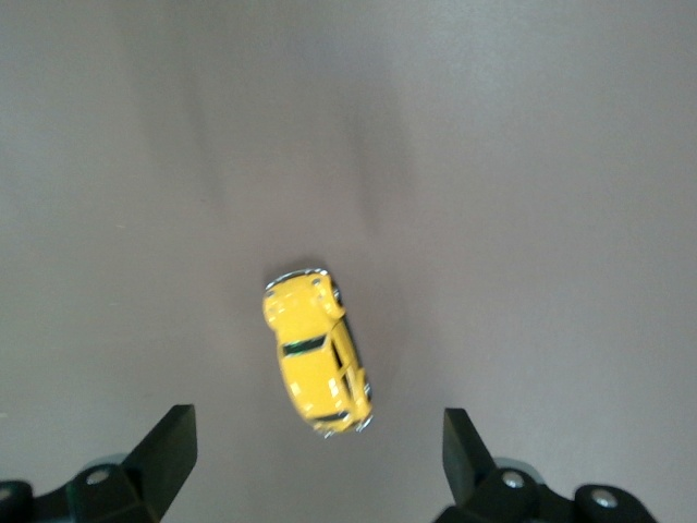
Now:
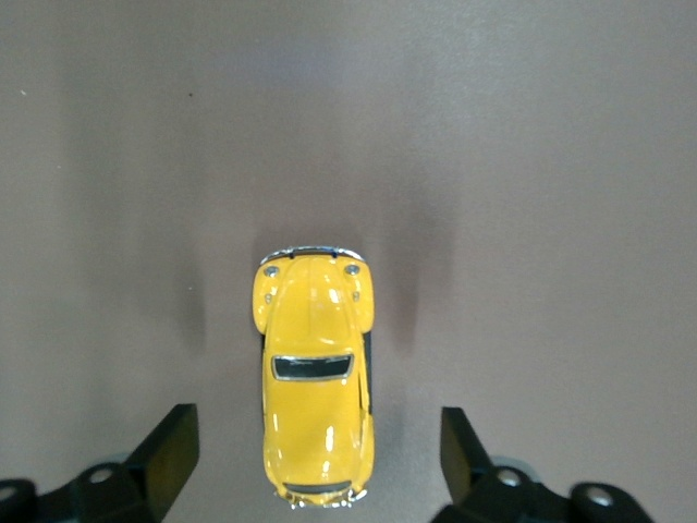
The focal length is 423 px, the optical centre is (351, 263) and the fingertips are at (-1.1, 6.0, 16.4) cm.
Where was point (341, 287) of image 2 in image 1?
[311, 294]
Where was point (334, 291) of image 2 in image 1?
[307, 297]
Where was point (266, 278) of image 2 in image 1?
[269, 298]
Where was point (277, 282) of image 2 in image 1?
[275, 300]
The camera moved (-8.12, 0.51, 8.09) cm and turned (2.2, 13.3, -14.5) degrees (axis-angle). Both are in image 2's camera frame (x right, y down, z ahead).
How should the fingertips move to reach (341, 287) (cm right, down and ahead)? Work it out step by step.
Same point in image 1: (311, 294)
Lens distortion: small
Without the rotation = (311, 294) rotated by (-2.2, -13.3, 14.5) degrees = (199, 288)
Parallax in x = 199 - 341 = -142 px
Pixels from centre = 199 - 351 = -152 px
Depth = (focal length * move right - pixels from centre * move ahead) / parallax = (423 * (-8.12) - (-152) * 8.09) / (-142) = (-3434.76 - (-1229.68)) / (-142) = -2205.08 / (-142) = 15.5 cm
Right of the camera = (x - centre x) * depth / focal length = (341 - 351) * 15.5 / 423 = -0.4 cm
Down from the camera = (y - centre y) * depth / focal length = (287 - 263) * 15.5 / 423 = 0.9 cm
From the fingertips = (right, down, depth) - fingertips = (-0.4, 0.9, 15.5) - (-1.1, 6.0, 16.4) = (0.7, -5.1, -0.9) cm
Would closing now pinch that exact spot? no
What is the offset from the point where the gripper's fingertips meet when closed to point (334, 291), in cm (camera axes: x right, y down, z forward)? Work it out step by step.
Same point in image 1: (307, 297)
Lens distortion: small
Without the rotation = (307, 297) rotated by (-2.2, -13.3, 14.5) degrees = (194, 290)
Parallax in x = 194 - 334 = -140 px
Pixels from centre = 194 - 351 = -157 px
Depth = (focal length * move right - pixels from centre * move ahead) / parallax = (423 * (-8.12) - (-157) * 8.09) / (-140) = (-3434.76 - (-1270.13)) / (-140) = -2164.63 / (-140) = 15.5 cm
Right of the camera = (x - centre x) * depth / focal length = (334 - 351) * 15.5 / 423 = -0.6 cm
Down from the camera = (y - centre y) * depth / focal length = (291 - 263) * 15.5 / 423 = 1.0 cm
From the fingertips = (right, down, depth) - fingertips = (-0.6, 1.0, 15.5) - (-1.1, 6.0, 16.4) = (0.5, -5.0, -0.9) cm
Would closing now pinch that exact spot? no
